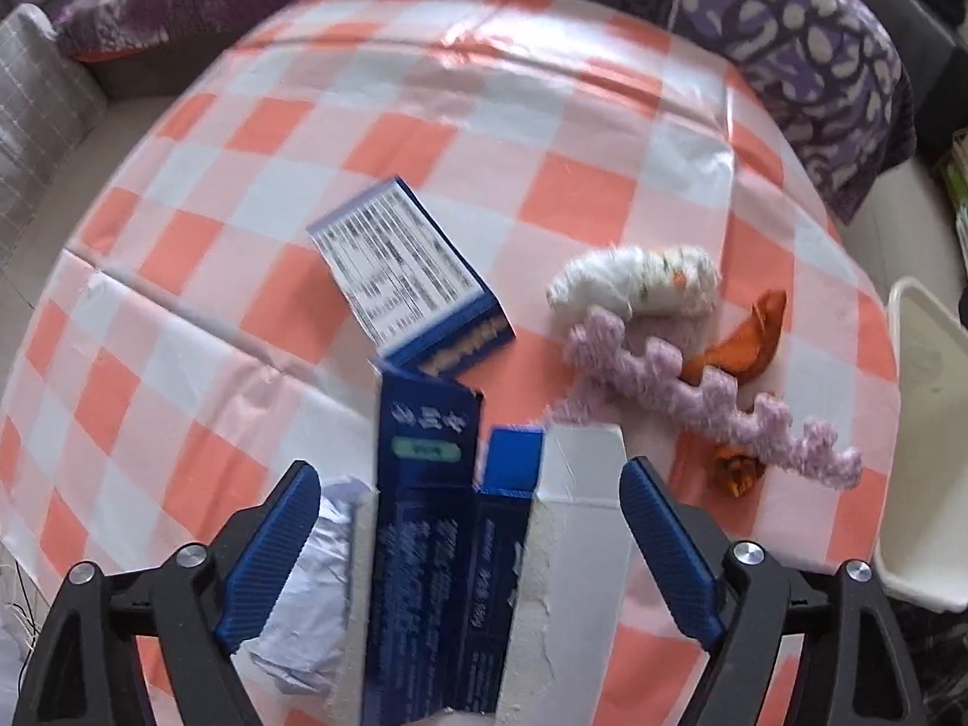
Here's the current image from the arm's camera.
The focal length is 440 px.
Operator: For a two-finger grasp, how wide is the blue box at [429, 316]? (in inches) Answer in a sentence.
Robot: The blue box at [429, 316] is approximately 2.2in in width.
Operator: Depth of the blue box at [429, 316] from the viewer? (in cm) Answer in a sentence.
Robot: The distance between the lens and the blue box at [429, 316] is 18.8cm.
